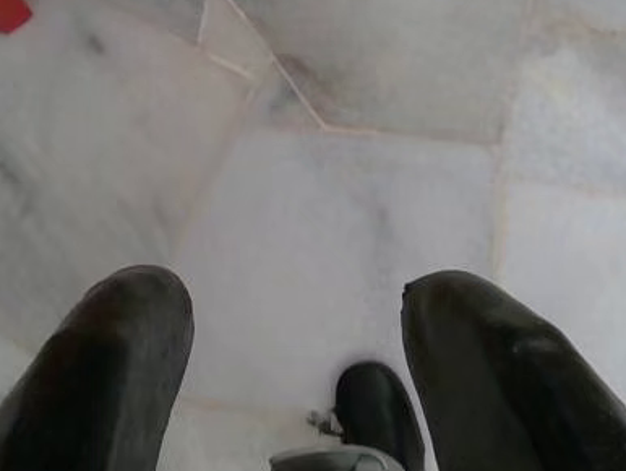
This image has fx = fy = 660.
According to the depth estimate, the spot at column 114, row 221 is 69.3 centimeters from the camera.
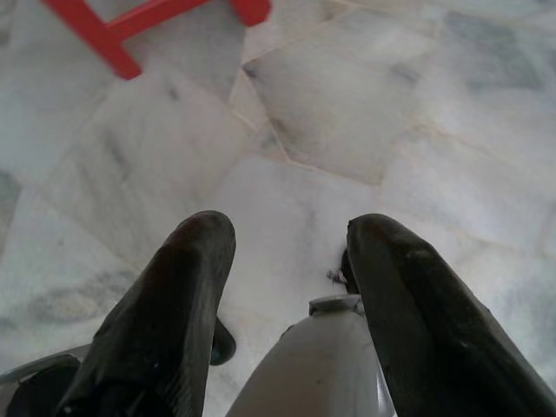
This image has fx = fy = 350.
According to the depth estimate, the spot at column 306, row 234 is 65.8 centimeters from the camera.
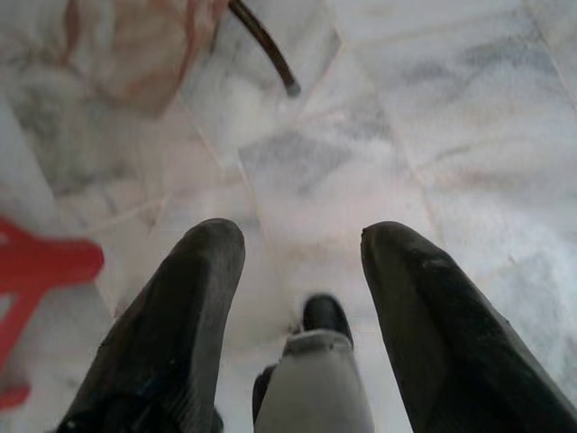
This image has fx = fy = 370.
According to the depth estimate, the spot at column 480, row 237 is 60.7 centimeters from the camera.
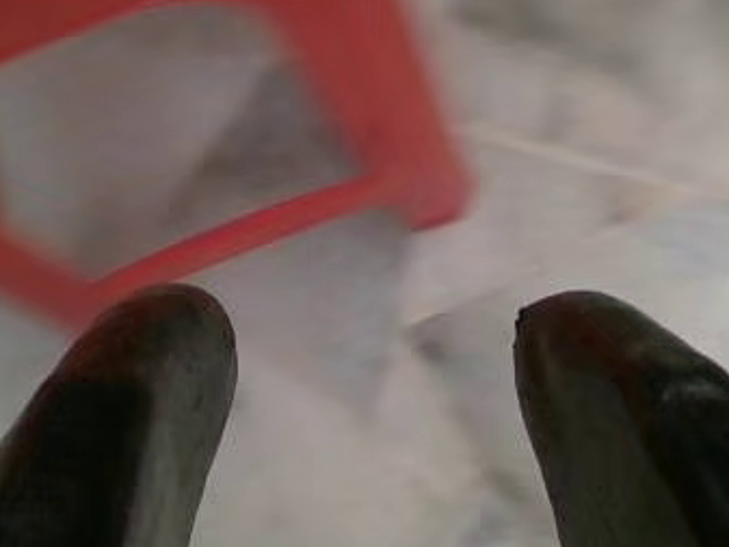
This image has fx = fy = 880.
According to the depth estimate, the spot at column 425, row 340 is 66.9 centimeters from the camera.
